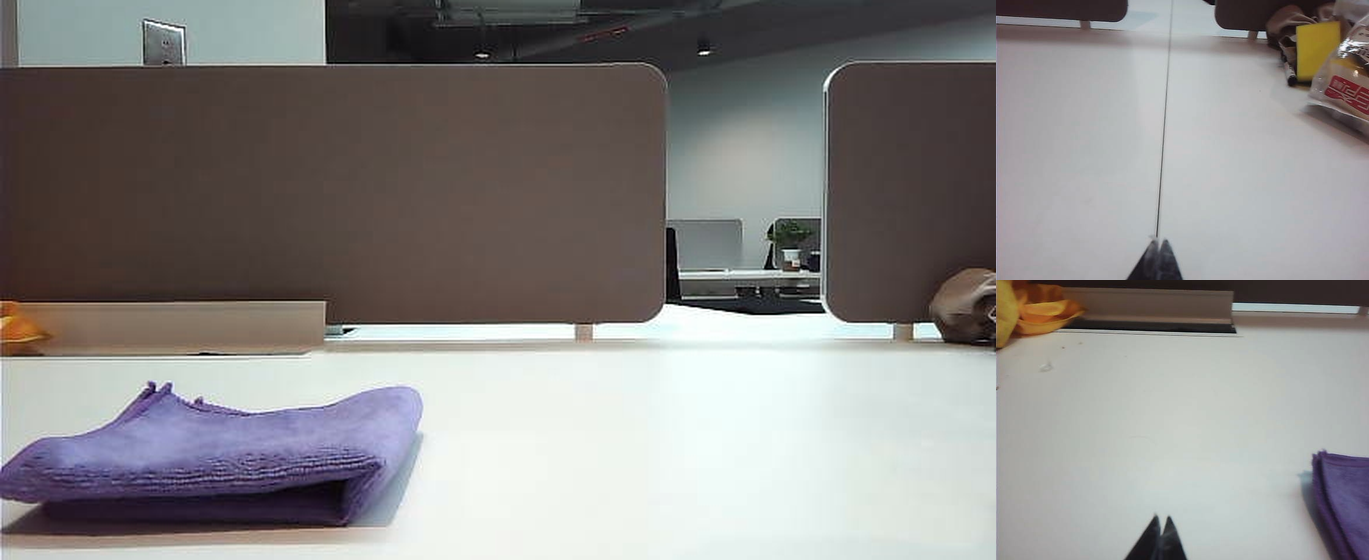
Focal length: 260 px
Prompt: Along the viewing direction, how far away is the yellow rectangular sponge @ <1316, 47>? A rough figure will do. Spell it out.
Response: forty-five centimetres

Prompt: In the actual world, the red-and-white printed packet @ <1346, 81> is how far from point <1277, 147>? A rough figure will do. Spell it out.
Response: thirteen centimetres

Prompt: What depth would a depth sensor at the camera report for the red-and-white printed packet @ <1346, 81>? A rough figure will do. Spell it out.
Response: thirty-five centimetres

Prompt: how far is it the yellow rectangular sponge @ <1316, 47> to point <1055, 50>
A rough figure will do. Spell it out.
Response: forty-eight centimetres

